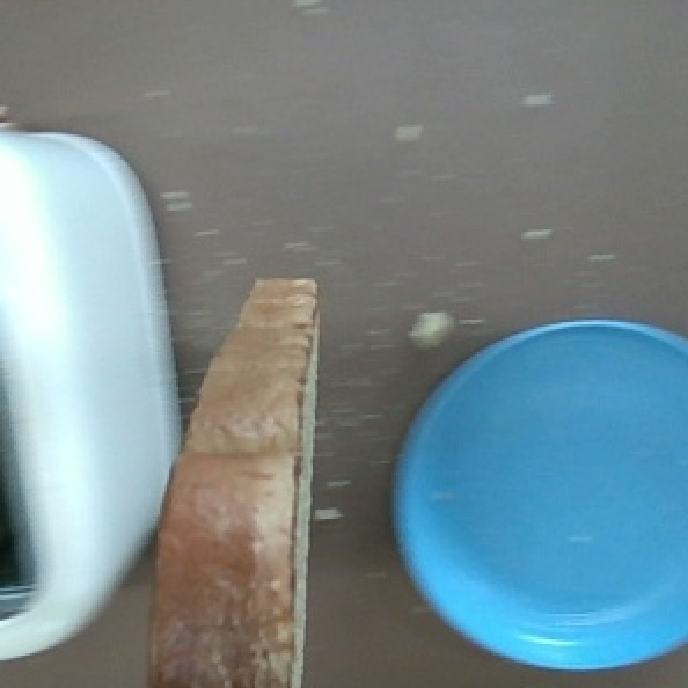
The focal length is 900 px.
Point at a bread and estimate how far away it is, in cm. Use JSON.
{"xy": [235, 527], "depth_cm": 12.3}
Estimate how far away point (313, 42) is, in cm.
46.9
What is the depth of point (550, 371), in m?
0.48
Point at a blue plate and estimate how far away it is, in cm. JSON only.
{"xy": [589, 476], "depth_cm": 49.8}
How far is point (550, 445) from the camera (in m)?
0.49
